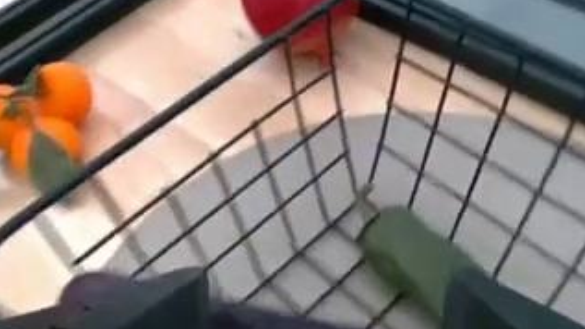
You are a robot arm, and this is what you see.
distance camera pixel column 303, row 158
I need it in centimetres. Approximately 38.7 centimeters.
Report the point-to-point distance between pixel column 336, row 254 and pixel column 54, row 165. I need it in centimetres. They're about 18.5 centimeters apart.
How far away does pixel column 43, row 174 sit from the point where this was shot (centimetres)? It's 37.2 centimeters away.
